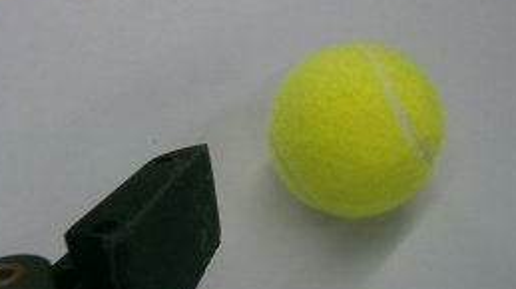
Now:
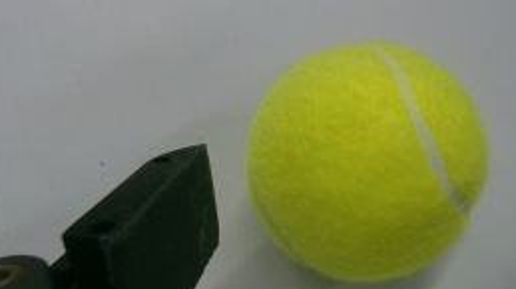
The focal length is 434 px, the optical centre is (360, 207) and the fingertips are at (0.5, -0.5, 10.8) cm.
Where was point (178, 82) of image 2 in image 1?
[195, 85]
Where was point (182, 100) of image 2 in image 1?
[199, 99]
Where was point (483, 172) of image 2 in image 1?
[438, 130]
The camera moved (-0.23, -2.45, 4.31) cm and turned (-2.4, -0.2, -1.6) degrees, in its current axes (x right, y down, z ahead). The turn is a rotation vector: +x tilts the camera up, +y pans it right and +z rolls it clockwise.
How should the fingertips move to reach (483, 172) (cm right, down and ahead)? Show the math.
Match in image 1: (438, 130)
Lens distortion: small
Without the rotation = (438, 130) rotated by (2.4, 0.2, 1.6) degrees = (443, 113)
Shift in y = 113 − 172 = -59 px
Pixels from centre = 113 − 207 = -94 px
Depth = (focal length × move down − pixels from centre × move ahead) ÷ shift = (434 × (-2.45) − (-94) × 4.31) ÷ (-59) = (-1063.3 − (-405.14)) ÷ (-59) = -658.16 ÷ (-59) = 11.2 cm
Right of the camera = (x − centre x) × depth ÷ focal length = (483 − 360) × 11.2 ÷ 434 = 3.2 cm
Down from the camera = (y − centre y) × depth ÷ focal length = (172 − 207) × 11.2 ÷ 434 = -0.9 cm
Offset = (right, down, depth) − fingertips = (3.2, -0.9, 11.2) − (0.5, -0.5, 10.8) = (2.7, -0.4, 0.4) cm
Would the fingertips close on that exact spot? maybe
